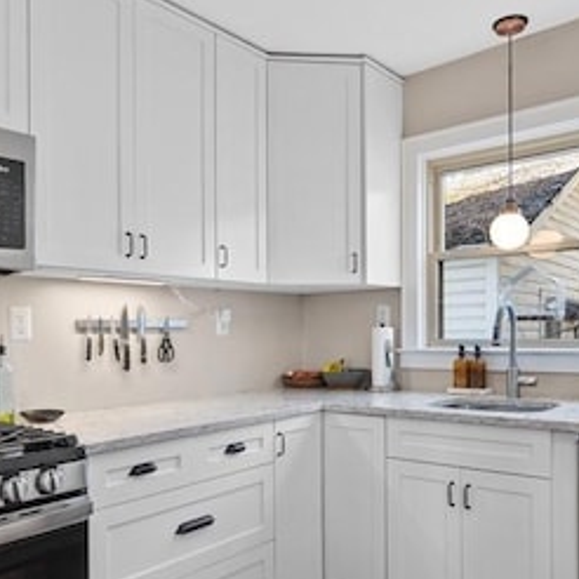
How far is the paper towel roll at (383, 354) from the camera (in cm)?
311.7
